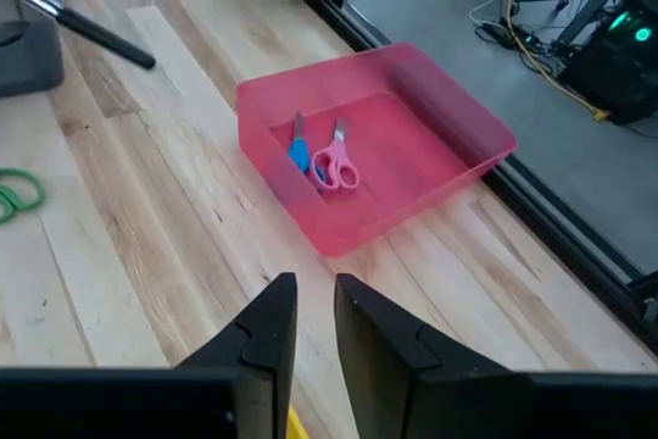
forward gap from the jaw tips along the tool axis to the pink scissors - 13in
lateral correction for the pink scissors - right by 2in
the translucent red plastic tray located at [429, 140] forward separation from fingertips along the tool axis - 16in
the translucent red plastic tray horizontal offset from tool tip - right by 7in
